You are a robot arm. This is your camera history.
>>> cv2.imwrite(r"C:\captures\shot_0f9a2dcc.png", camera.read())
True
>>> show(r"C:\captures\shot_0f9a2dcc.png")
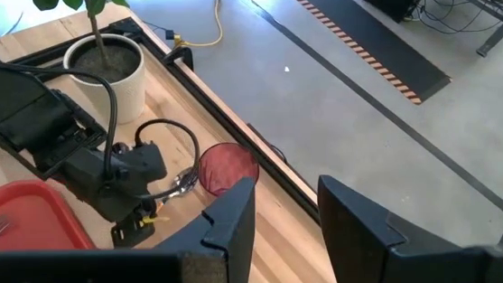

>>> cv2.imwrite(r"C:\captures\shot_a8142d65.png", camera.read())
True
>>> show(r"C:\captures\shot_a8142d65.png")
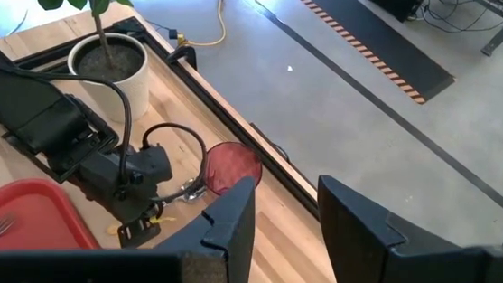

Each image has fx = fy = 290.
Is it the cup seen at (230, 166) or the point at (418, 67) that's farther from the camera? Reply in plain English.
Between the cup seen at (230, 166) and the point at (418, 67), the greater distance from the camera belongs to the point at (418, 67).

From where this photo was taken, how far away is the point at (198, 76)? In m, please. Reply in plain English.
The estimated depth of the point at (198, 76) from the camera is 0.71 m.

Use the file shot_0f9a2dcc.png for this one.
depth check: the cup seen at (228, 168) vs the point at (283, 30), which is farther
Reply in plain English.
Out of the cup seen at (228, 168) and the point at (283, 30), the one further from the camera is the point at (283, 30).

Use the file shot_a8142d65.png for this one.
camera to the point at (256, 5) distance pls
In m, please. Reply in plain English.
The estimated depth of the point at (256, 5) from the camera is 2.34 m.

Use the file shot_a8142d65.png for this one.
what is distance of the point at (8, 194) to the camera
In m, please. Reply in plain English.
The point at (8, 194) has a depth from the camera of 0.51 m.

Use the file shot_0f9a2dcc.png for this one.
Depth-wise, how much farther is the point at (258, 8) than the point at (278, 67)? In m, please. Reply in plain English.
With the point at (278, 67) set to zero depth, the point at (258, 8) sits at 0.34 m.

